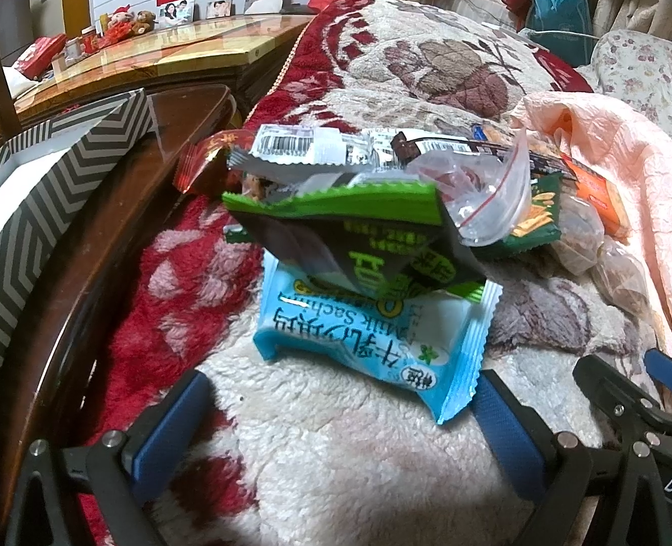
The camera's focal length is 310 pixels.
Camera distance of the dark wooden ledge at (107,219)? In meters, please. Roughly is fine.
0.13
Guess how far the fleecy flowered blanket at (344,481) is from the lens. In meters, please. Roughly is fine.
0.08
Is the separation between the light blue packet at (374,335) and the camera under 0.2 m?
yes
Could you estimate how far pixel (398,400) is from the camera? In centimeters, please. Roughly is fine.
10
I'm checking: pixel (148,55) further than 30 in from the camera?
no
